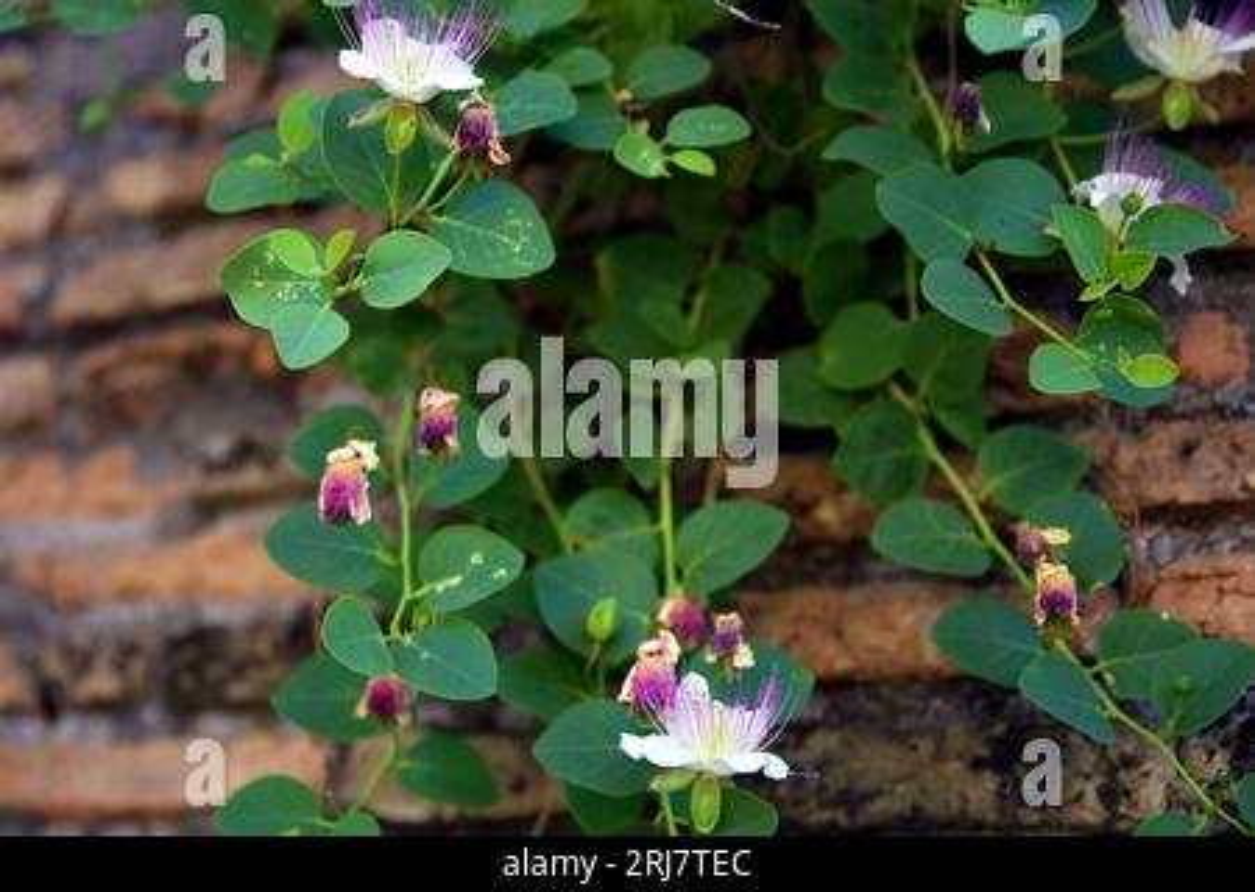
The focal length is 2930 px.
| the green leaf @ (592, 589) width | 48 mm |
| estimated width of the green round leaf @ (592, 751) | 43 mm |
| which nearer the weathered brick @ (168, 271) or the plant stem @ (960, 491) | the plant stem |
